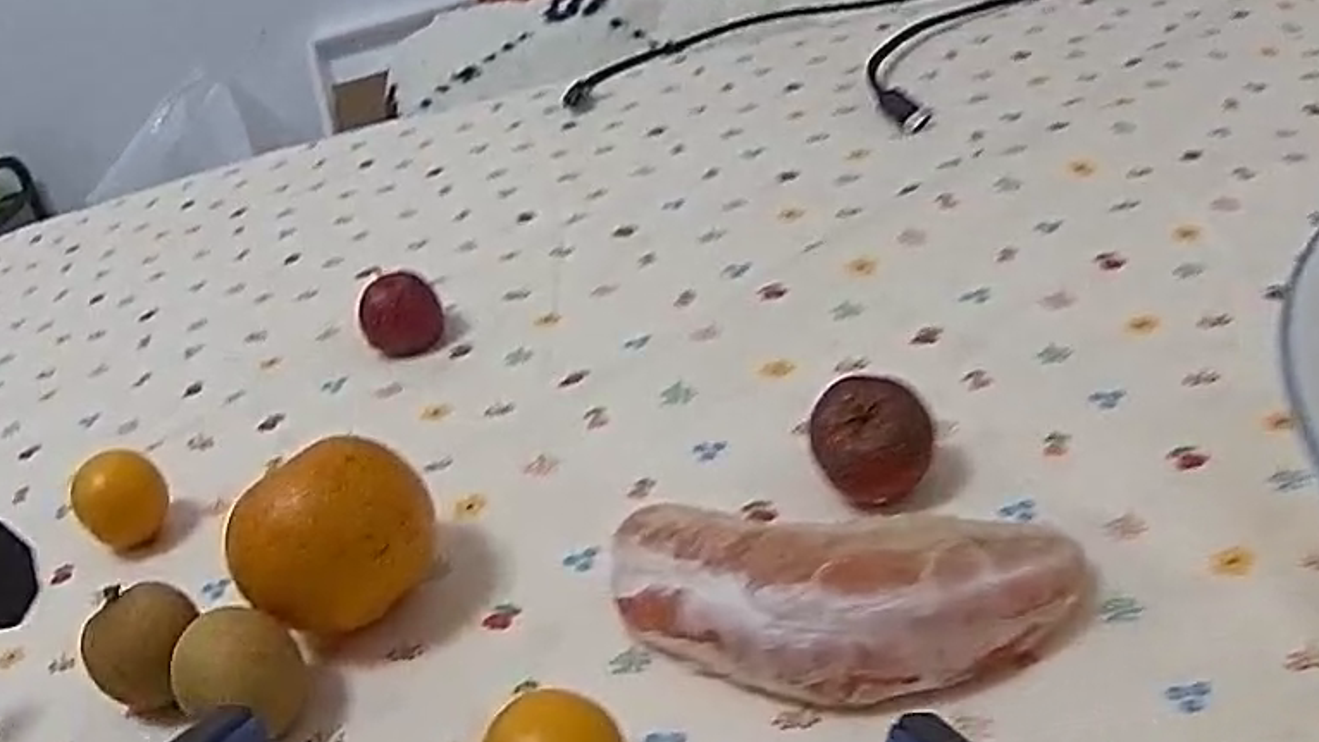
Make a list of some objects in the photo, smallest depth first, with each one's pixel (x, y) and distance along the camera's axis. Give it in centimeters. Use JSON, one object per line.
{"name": "peeled pomelo segment", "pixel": [863, 612], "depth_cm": 20.5}
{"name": "dark red round fruit", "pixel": [872, 438], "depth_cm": 24.7}
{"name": "orange tangerine", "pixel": [121, 498], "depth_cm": 30.7}
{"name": "dark red round fruit", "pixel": [400, 314], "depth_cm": 36.1}
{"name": "white plastic bag", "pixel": [198, 126], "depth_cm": 161.8}

